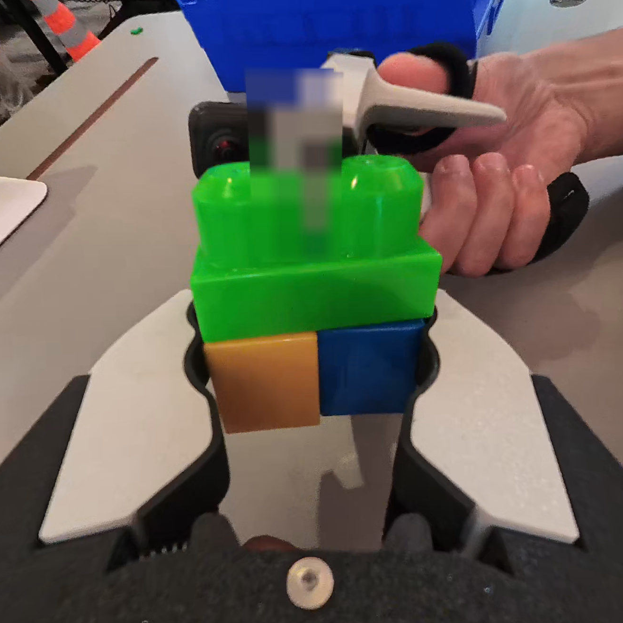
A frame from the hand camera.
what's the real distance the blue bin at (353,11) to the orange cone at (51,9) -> 1798 mm.
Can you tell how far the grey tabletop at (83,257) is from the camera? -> 352 mm.
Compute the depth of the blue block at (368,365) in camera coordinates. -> 111 mm.
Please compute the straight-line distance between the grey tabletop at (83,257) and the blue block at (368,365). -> 336 mm.
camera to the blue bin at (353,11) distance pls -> 328 mm.
